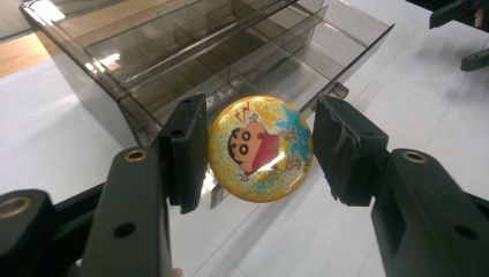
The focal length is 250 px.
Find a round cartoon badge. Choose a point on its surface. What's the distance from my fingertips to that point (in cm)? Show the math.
Where the fingertips would meet: pixel (255, 127), depth ≈ 10.8 cm
Round cartoon badge: pixel (260, 139), depth ≈ 9.4 cm
Ahead = object depth − fingertip depth = 9.4 − 10.8 = -1.4 cm
Right of the fingertips ≈ 0.1 cm
Down from the fingertips ≈ 0.5 cm
Straight-line distance = √(ahead² + right² + down²) = √((-1.4)² + 0.1² + 0.5²) = 1.5 cm
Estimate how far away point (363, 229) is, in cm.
21.5
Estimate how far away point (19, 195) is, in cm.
6.1
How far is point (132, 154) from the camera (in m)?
0.08
